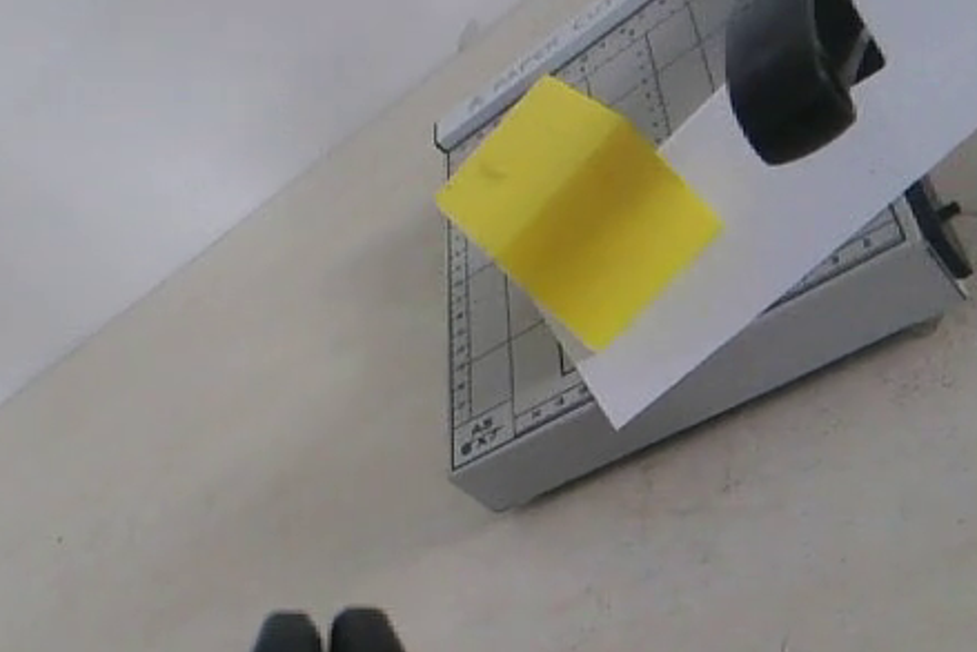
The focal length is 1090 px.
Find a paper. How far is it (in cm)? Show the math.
Location: (568, 199)
Endpoints: (496, 127), (660, 290)
Apparent size = √((660 − 496)² + (290 − 127)²) = 231 px
Physical size ≈ 8.3 cm
Depth = focal length × physical size / apparent size = 1090 × 8.3 / 231 = 39.2 cm
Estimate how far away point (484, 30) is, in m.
0.680
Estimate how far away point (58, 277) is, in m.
0.861
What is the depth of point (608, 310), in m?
0.383
